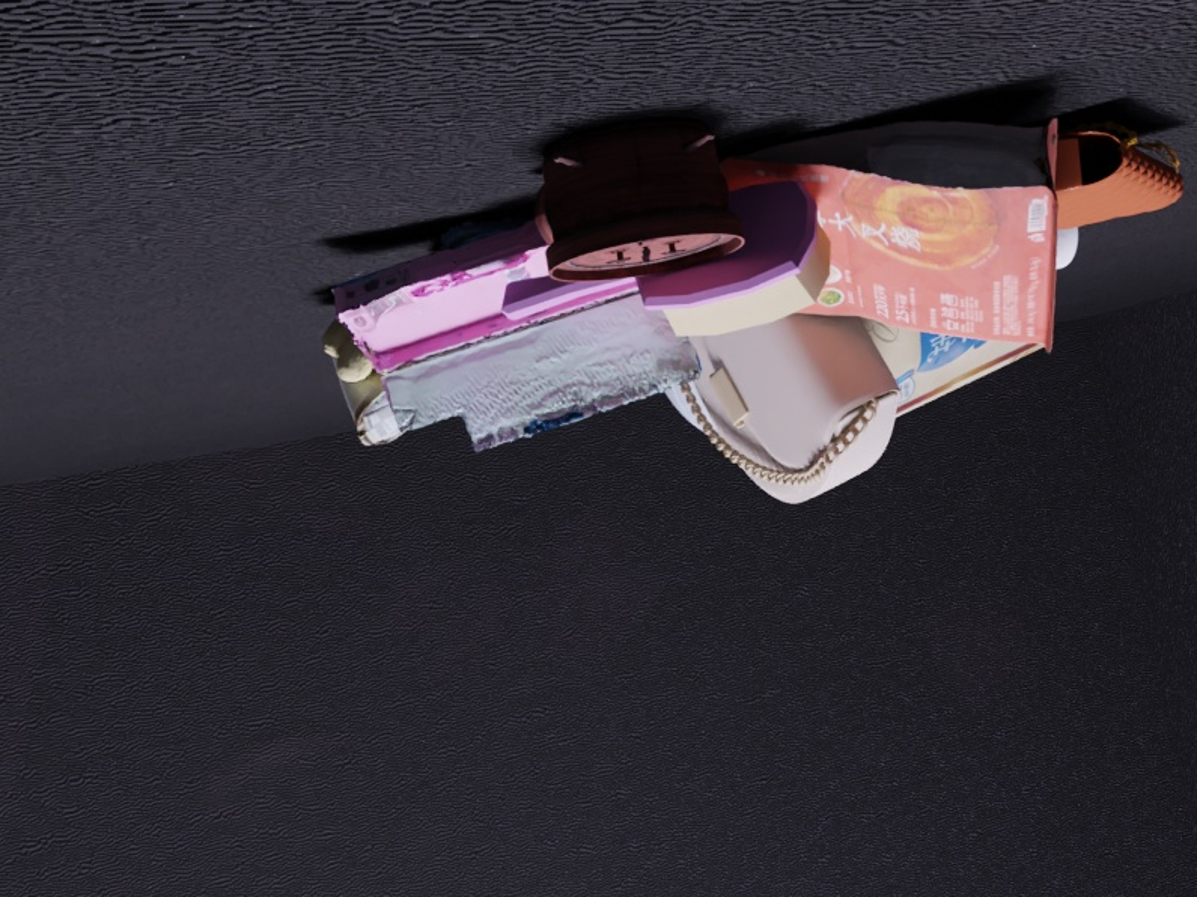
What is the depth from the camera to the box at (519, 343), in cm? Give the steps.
Opposite edges: (363, 441), (682, 338)
Physical size parallel to the image plane ~ 24.2 cm
Size in pixels = sqrt((682 - 363)**2 + (441 - 338)**2) = 335 px
Focal length ~ 1380 px
Depth = focal length * physical size / size in pixels = 1380 * 24.2 / 335 = 99.7 cm
